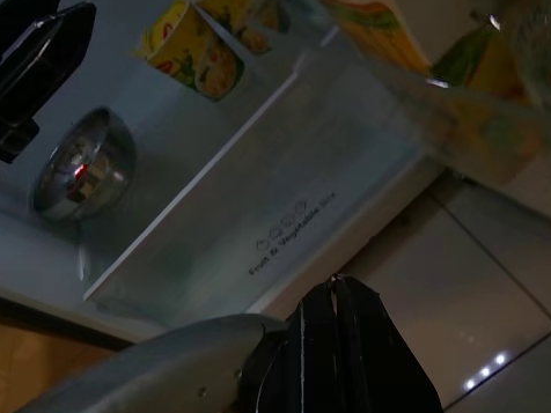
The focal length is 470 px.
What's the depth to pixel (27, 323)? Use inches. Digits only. 22.6
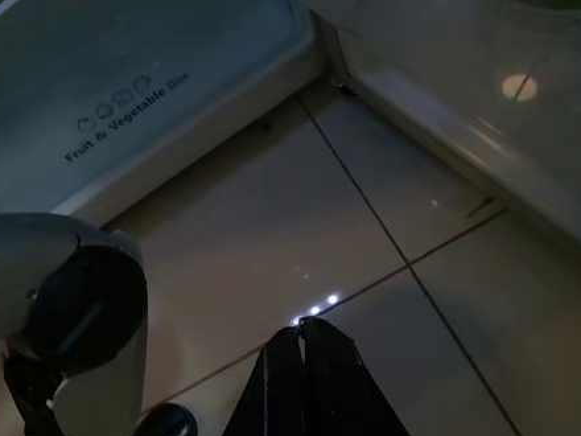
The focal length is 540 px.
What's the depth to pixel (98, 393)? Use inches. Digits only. 13.2
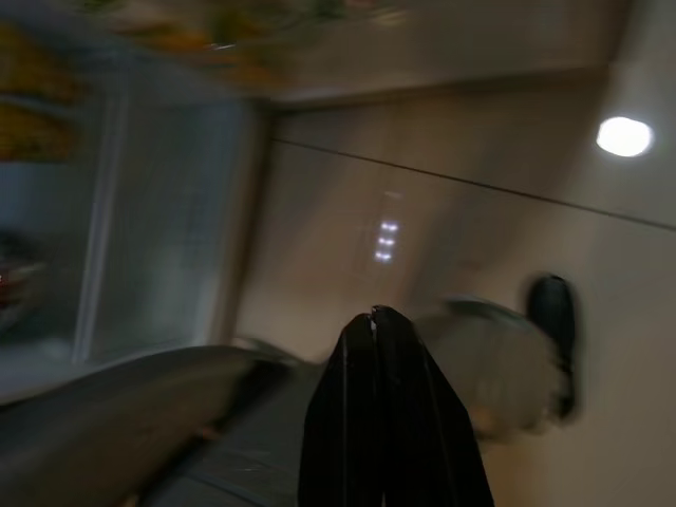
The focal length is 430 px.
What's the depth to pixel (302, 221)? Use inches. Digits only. 32.6
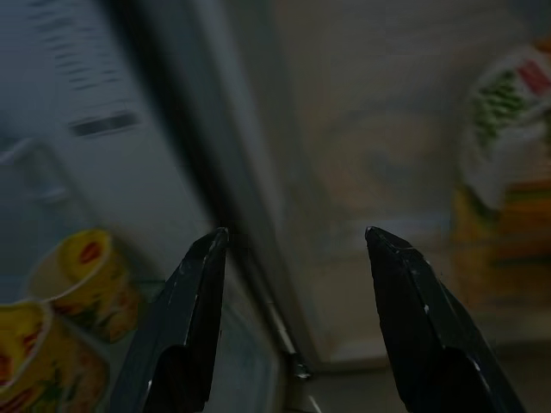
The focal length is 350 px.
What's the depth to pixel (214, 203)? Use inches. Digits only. 14.5
